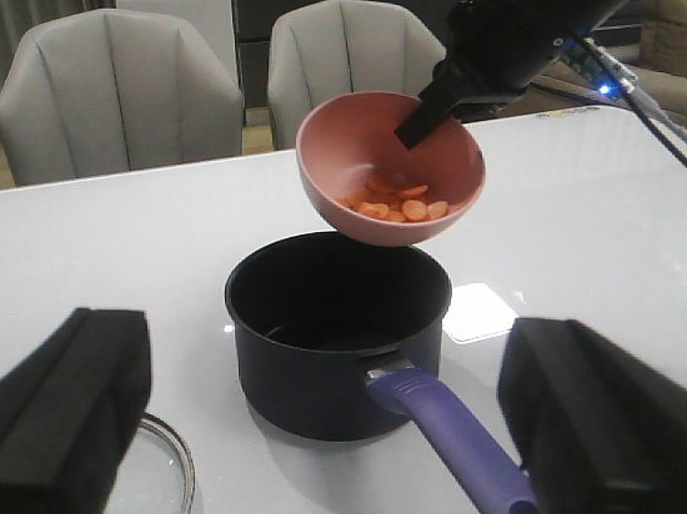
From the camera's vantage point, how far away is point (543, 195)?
814 mm

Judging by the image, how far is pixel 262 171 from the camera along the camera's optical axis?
2.935 ft

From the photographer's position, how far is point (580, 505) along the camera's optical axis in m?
0.082

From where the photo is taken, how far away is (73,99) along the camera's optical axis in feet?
4.033

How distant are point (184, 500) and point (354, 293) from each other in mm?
220

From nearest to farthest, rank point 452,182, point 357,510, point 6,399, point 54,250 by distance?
point 6,399 < point 357,510 < point 452,182 < point 54,250

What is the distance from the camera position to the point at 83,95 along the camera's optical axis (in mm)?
1241

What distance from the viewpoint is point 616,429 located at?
8.4 centimetres

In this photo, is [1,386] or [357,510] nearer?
[1,386]

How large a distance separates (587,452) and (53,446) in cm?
6.6

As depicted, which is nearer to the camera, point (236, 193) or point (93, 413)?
point (93, 413)

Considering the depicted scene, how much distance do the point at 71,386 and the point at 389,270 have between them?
440 millimetres

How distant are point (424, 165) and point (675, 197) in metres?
0.501

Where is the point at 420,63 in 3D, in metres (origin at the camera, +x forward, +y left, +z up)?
(1.409, -0.179, 0.453)

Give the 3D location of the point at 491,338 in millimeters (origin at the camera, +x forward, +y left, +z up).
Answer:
(545, -128, -71)

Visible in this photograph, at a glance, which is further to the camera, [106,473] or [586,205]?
[586,205]

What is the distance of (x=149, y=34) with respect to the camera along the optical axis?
127.1 centimetres

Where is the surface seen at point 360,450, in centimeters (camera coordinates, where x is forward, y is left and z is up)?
(44.0, -1.1, -13.5)

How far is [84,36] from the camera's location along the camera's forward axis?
48.45 inches

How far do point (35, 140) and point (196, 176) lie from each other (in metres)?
0.486

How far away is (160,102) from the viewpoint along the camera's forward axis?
4.253 ft

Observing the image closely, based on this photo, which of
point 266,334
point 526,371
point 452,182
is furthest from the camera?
point 266,334

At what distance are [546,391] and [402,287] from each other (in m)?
0.423
